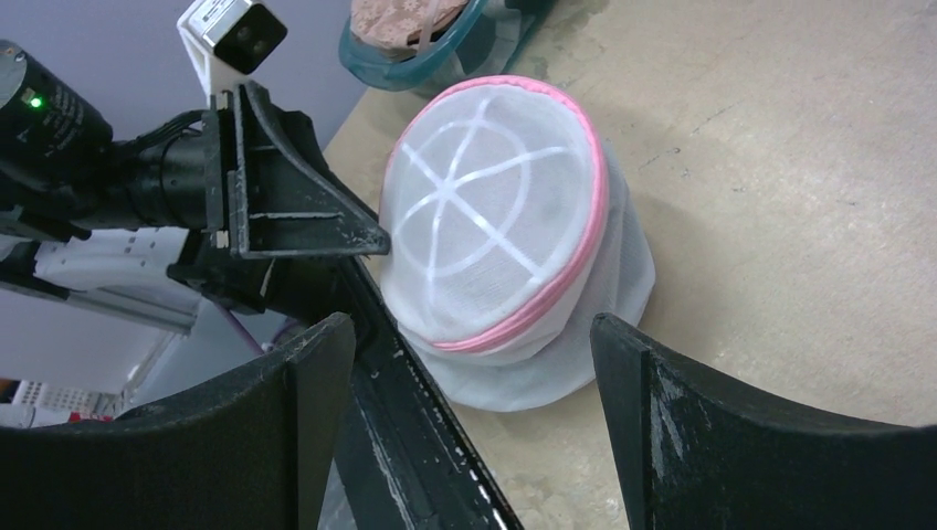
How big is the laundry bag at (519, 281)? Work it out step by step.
Actual size ≈ 18.5 cm
Edge pixels: (450, 88), (561, 398)
Size in the image = √((561 - 450)² + (398 - 88)²) = 329 px
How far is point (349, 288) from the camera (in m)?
0.49
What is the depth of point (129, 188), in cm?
27.9
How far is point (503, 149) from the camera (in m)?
0.24
